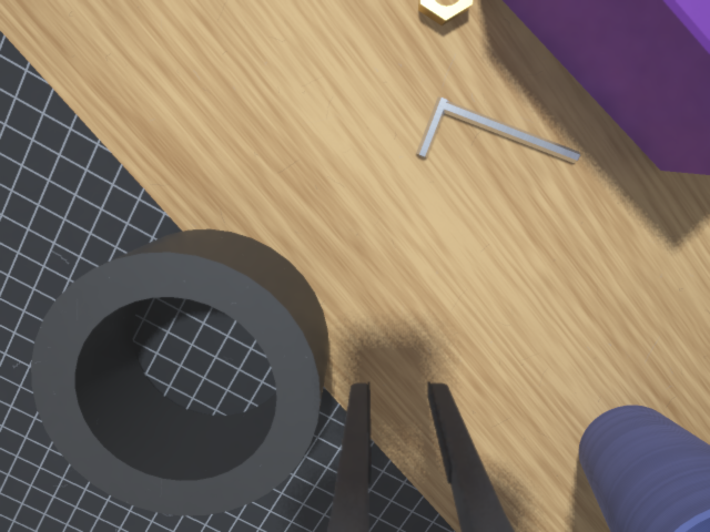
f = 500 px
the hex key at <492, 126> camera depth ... 203 millimeters
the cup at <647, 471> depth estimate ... 191 millimeters
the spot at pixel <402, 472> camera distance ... 248 millimeters
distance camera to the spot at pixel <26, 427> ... 247 millimeters
